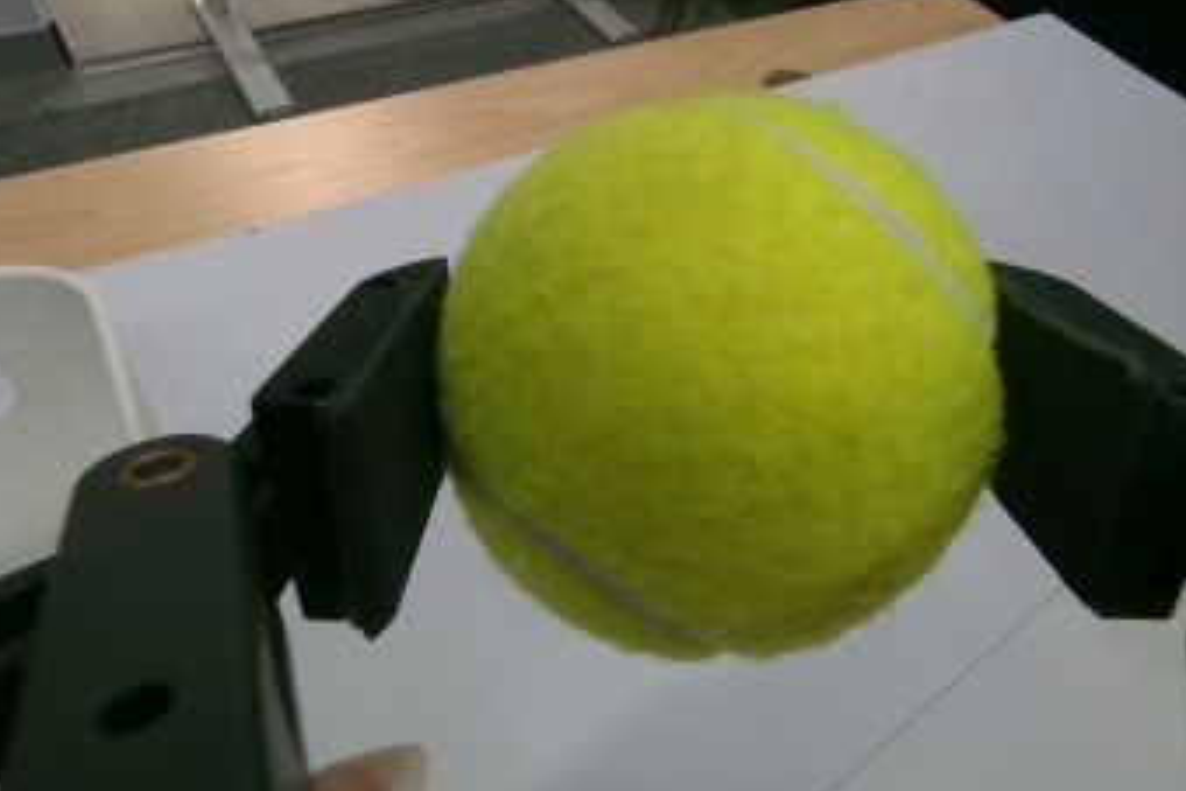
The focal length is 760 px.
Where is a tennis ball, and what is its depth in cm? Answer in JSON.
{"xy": [722, 393], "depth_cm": 7.6}
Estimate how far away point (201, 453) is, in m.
0.07
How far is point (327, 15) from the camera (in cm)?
176.9
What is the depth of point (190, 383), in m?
0.27
